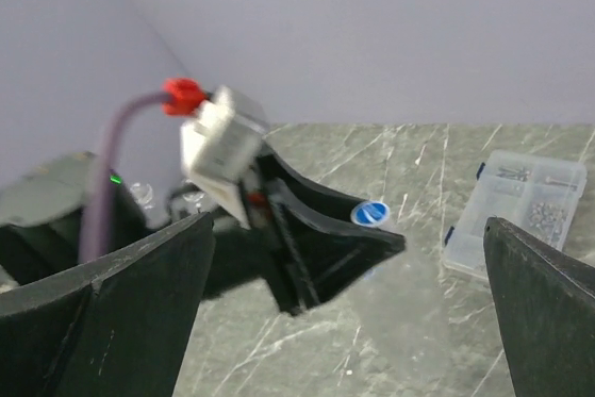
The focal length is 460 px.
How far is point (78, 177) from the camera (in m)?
0.245
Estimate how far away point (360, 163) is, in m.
0.842
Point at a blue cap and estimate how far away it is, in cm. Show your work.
Position in the image: (373, 212)
Edges: (351, 213), (390, 213)
Span in the image = 390 - 351 = 39 px
Physical span: about 2.9 cm
Depth = focal length * physical span / span in the image = 460 * 2.9 / 39 = 34.2 cm
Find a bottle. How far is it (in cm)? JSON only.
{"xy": [397, 292], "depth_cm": 38.0}
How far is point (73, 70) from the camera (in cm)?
80.0
